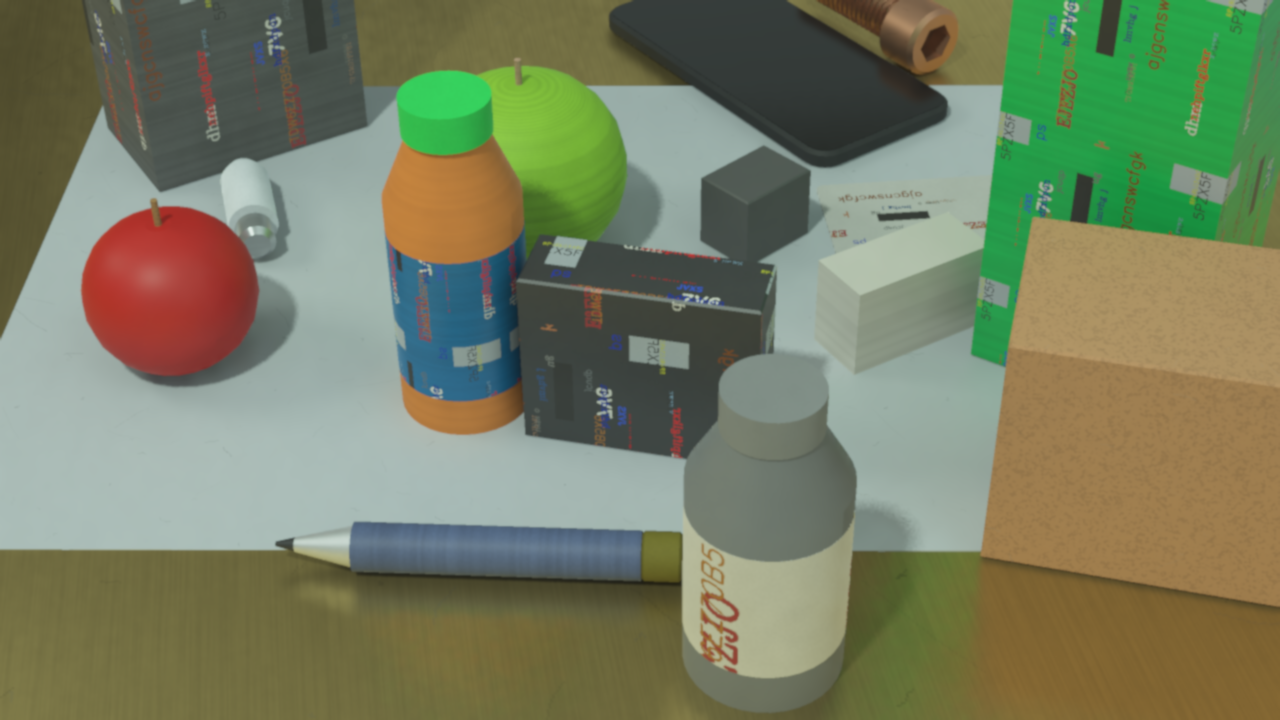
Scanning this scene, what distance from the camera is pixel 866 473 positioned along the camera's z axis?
0.665m

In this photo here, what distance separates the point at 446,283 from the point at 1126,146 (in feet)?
0.731

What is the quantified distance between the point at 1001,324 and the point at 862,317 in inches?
1.99

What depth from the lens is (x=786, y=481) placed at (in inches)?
21.12

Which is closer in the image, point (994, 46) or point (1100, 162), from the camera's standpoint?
point (1100, 162)

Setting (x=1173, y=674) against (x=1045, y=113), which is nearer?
(x=1173, y=674)

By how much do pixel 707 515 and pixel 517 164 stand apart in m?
0.210

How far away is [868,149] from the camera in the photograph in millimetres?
820

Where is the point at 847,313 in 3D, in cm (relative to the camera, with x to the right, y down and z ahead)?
(7.3, -1.6, 69.7)

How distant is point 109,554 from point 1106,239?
33.3cm

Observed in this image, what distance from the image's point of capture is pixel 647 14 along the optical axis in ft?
2.960

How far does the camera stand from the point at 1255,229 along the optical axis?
0.684m

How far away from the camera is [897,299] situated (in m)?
0.697

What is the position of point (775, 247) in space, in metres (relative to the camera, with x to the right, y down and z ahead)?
(0.052, -0.043, 0.766)

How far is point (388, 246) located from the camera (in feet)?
2.135

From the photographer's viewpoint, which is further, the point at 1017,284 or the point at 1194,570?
the point at 1017,284

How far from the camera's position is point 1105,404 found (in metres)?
0.584
